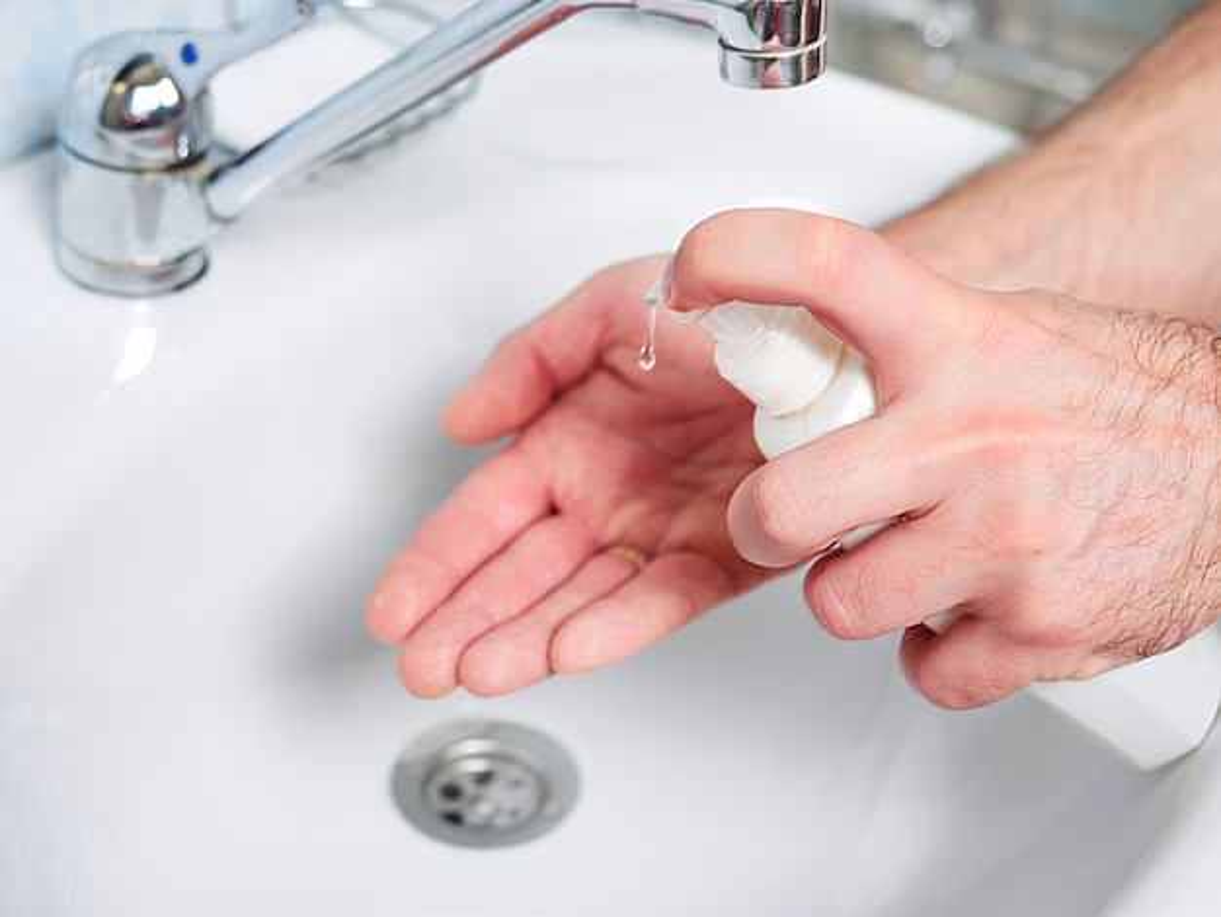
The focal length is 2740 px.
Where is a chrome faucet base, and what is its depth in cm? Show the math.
Location: (131, 274)
Edges: (59, 266), (201, 276)
Size in the image = √((201 - 59)² + (276 - 266)²) = 142 px
True size ≈ 5.0 cm
Depth = focal length · true size / size in the image = 2740 · 5.0 / 142 = 96.5 cm
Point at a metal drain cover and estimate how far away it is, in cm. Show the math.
Location: (484, 783)
Edges: (391, 783), (578, 785)
Size in the image = √((578 - 391)² + (785 - 783)²) = 187 px
True size ≈ 6.7 cm
Depth = focal length · true size / size in the image = 2740 · 6.7 / 187 = 98.2 cm
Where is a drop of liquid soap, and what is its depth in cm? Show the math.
Location: (650, 332)
Edges: (646, 371), (656, 283)
Size in the image = √((656 - 646)² + (371 - 283)²) = 89 px
True size ≈ 3.0 cm
Depth = focal length · true size / size in the image = 2740 · 3.0 / 89 = 92.4 cm
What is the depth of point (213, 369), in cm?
95.5
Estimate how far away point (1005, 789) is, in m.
0.93
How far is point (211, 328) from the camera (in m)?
0.95
